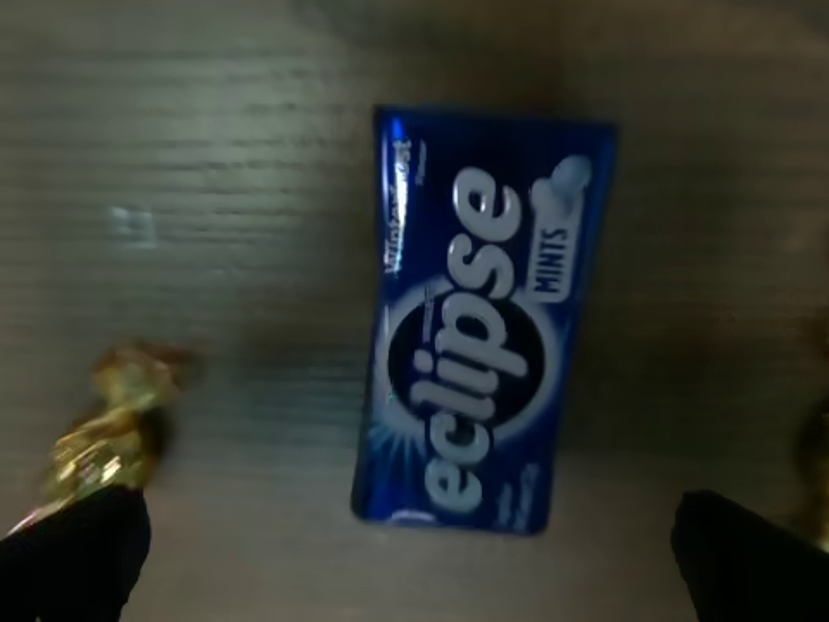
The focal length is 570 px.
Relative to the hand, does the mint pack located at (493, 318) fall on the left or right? right
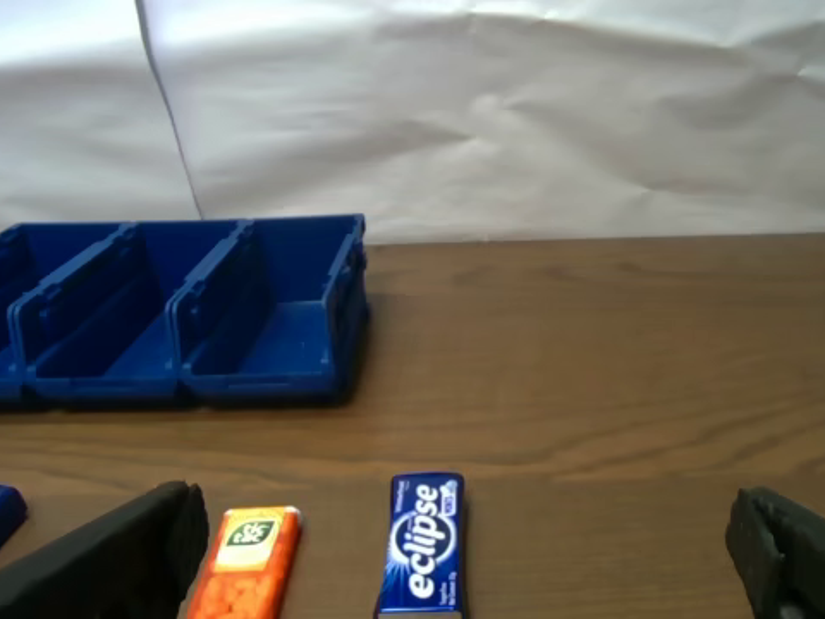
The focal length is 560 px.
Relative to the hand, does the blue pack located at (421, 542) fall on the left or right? left
